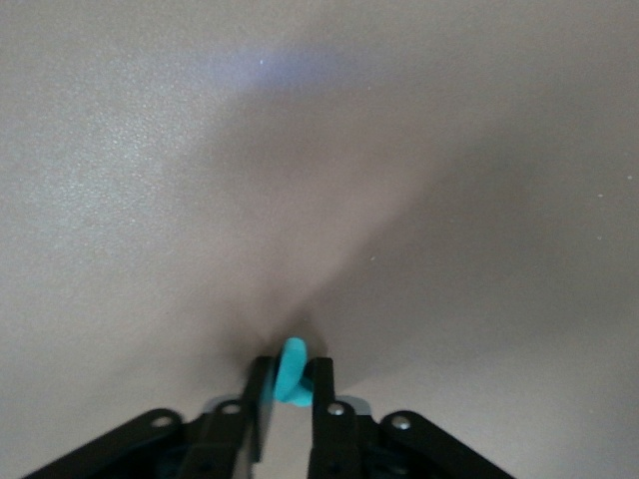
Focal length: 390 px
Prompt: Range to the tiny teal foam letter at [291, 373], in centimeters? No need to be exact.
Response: Looks like 14 cm.

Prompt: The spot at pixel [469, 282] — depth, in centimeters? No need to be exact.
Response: 16 cm from the camera.

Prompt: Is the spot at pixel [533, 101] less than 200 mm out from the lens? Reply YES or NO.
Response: YES.

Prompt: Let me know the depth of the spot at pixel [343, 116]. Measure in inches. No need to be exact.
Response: Approximately 5 in.

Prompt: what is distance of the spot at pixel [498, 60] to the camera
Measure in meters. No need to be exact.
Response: Around 0.13 m.

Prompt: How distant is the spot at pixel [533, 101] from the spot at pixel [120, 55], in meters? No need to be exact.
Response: About 0.14 m apart.

